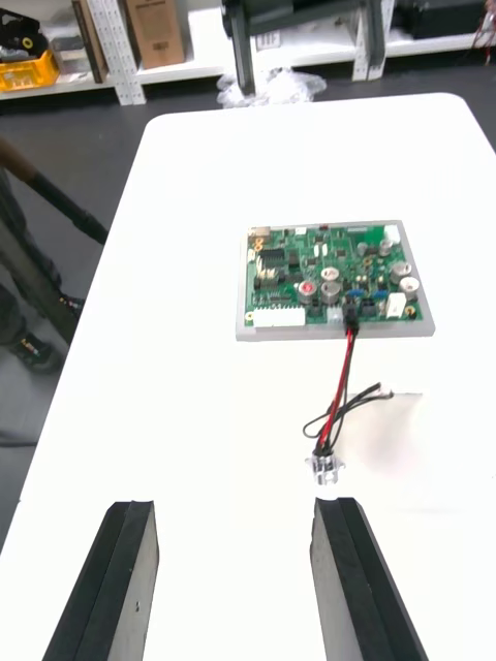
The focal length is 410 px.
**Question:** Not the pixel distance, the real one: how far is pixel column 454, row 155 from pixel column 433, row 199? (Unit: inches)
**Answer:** Approx. 5.9 inches.

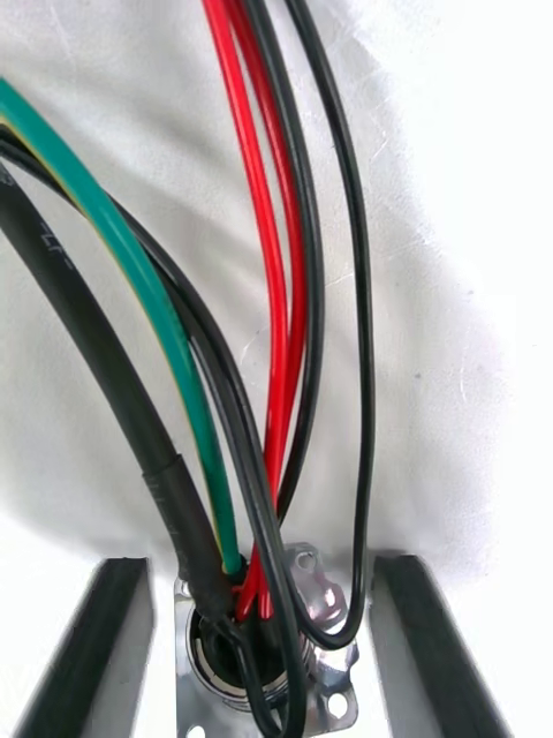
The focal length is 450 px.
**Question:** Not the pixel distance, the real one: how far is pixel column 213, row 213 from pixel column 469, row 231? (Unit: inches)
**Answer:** Approx. 1.5 inches.

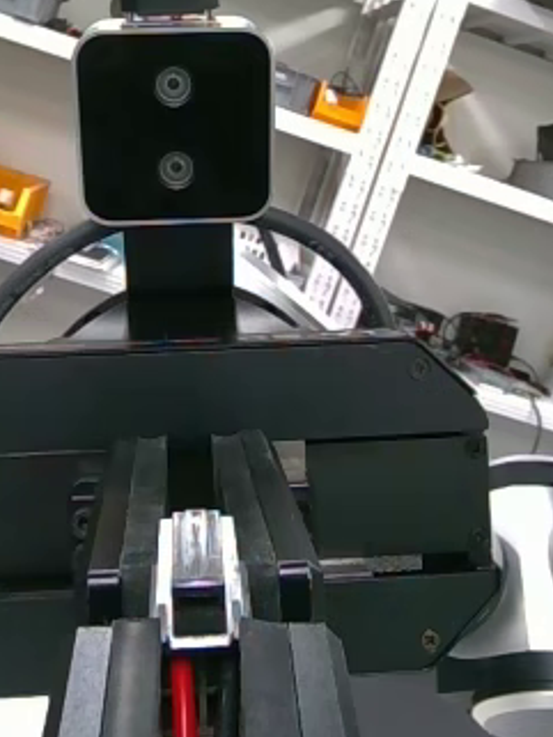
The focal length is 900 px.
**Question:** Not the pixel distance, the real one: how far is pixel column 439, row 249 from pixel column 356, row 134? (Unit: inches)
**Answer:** Approx. 25.5 inches.

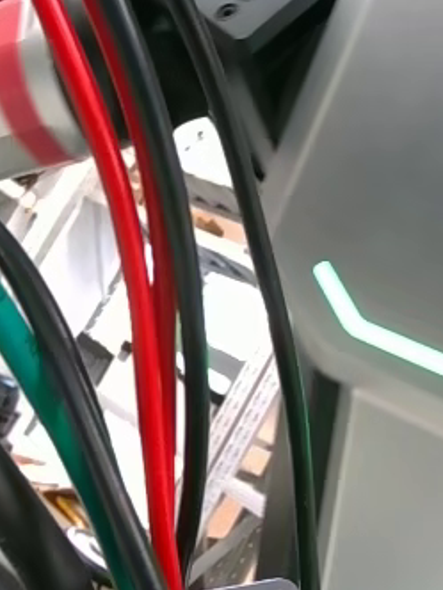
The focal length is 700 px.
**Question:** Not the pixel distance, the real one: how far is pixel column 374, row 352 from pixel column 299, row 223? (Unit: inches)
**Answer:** Approx. 1.8 inches.

